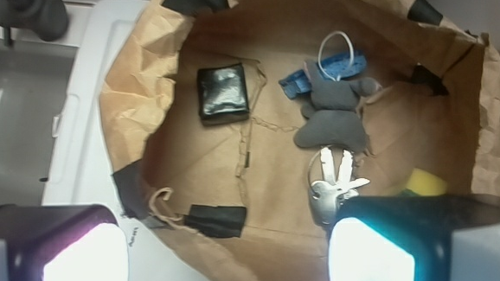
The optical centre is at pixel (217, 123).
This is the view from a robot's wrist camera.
Measured from the camera, what are the coordinates of the keys along x right, y down, z forward? Please use cm.
(10.0, 5.5, 24.5)
